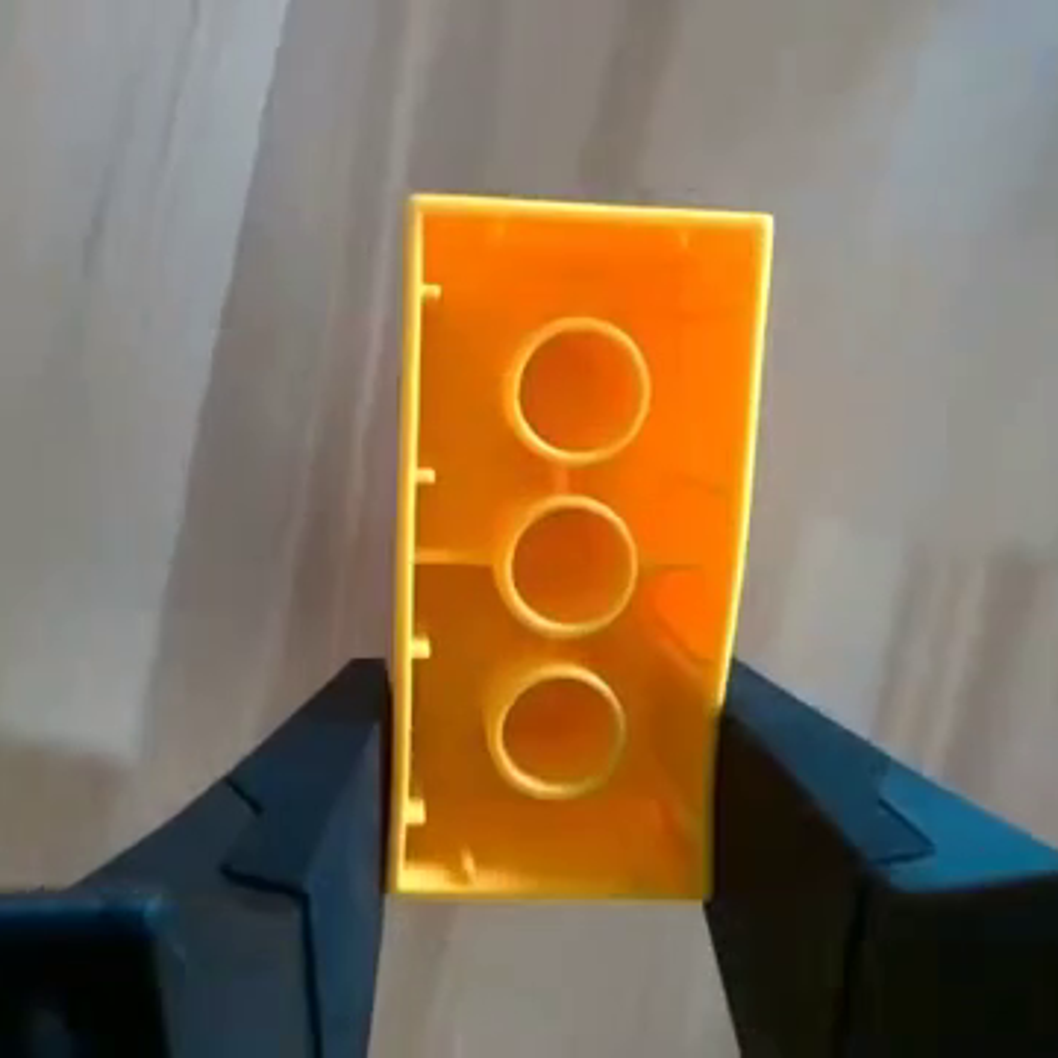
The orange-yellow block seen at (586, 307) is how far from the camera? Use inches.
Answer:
Around 3.4 in.
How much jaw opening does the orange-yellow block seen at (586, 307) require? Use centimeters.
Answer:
Around 3.1 cm.
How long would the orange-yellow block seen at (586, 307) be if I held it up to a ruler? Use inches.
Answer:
Around 2.5 in.
